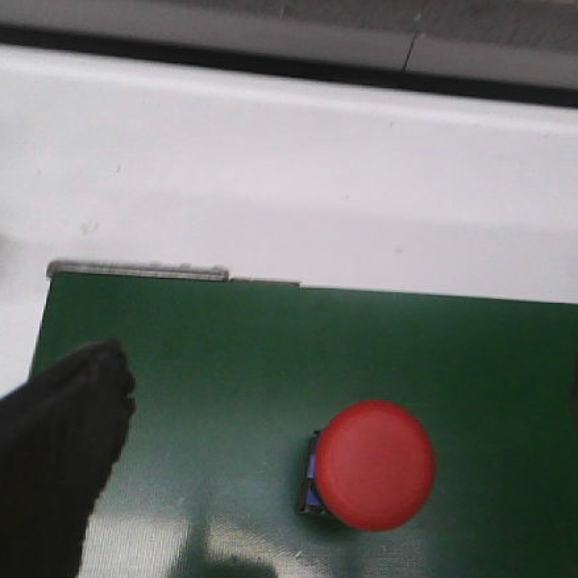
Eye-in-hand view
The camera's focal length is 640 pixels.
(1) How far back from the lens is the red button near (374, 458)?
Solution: Somewhere near 18.8 cm.
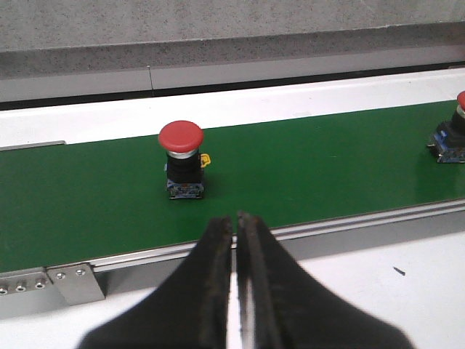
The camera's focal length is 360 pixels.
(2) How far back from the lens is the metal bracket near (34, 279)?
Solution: Somewhere near 29.5 cm.
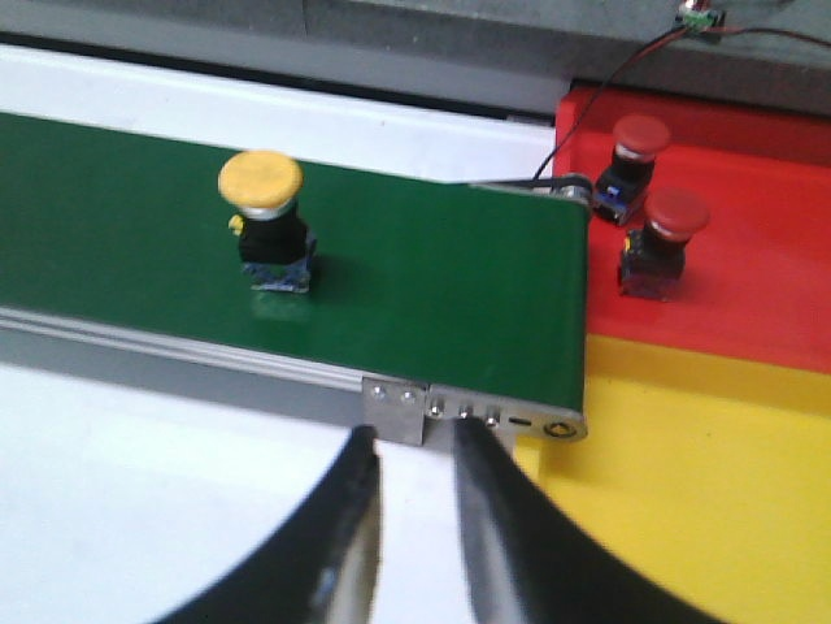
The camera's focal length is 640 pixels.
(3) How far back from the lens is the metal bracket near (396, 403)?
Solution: Somewhere near 33.3 cm.
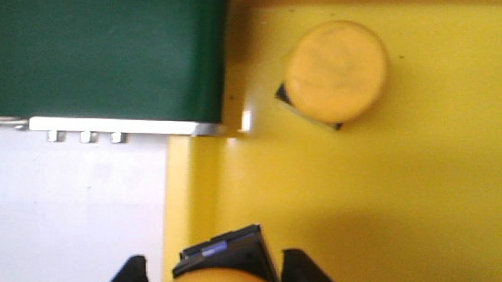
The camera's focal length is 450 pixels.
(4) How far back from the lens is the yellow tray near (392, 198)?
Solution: Somewhere near 24.0 cm.
